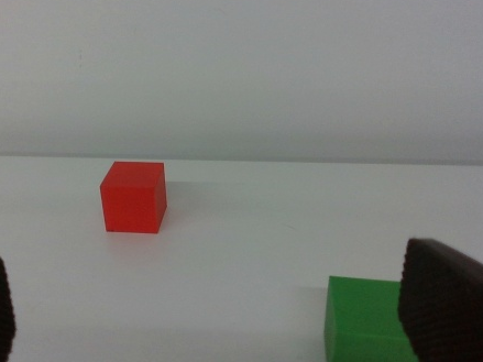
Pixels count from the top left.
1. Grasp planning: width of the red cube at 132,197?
approximately 0.060 m
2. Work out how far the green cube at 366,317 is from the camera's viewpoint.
approximately 0.282 m
